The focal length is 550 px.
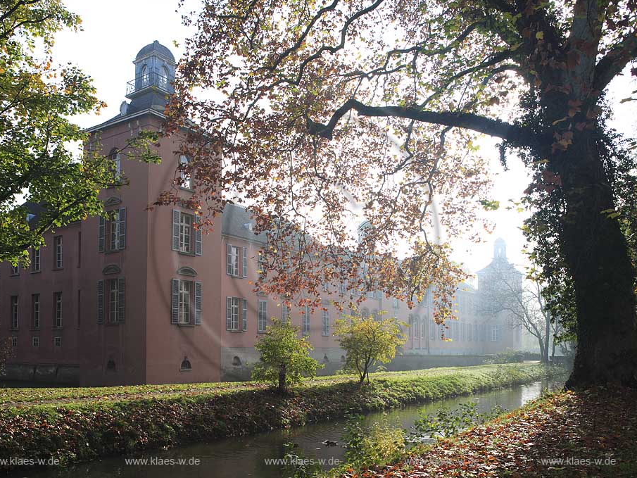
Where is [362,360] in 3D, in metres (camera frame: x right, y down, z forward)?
(1.85, 5.15, 23.50)

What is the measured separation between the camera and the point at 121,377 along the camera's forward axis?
22.4 metres

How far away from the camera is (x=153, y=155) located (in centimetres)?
1489

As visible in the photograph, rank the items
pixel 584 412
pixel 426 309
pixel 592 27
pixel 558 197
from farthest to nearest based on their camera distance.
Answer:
pixel 426 309
pixel 558 197
pixel 584 412
pixel 592 27

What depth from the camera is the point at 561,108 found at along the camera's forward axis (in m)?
10.2

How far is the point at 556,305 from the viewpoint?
1255 cm

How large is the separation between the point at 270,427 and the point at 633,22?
13.0 m

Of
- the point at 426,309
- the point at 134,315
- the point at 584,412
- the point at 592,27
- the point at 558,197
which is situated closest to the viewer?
the point at 592,27

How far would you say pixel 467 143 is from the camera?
1396 cm

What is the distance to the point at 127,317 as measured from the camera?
2278 cm

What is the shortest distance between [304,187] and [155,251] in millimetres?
12450

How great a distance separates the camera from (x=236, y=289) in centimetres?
2893

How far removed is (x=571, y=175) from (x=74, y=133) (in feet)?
37.1

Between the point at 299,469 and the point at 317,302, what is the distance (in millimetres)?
4193

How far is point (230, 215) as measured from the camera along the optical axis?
2945 centimetres

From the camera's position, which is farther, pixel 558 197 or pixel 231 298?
pixel 231 298

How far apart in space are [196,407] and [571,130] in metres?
11.3

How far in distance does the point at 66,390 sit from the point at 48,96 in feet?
30.9

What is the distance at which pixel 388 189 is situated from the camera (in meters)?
13.7

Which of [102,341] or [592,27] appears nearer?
[592,27]

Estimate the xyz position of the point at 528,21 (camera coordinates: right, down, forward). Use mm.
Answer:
(3761, -3904, 9983)

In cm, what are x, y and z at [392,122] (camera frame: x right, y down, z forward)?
(184, -292, 1381)
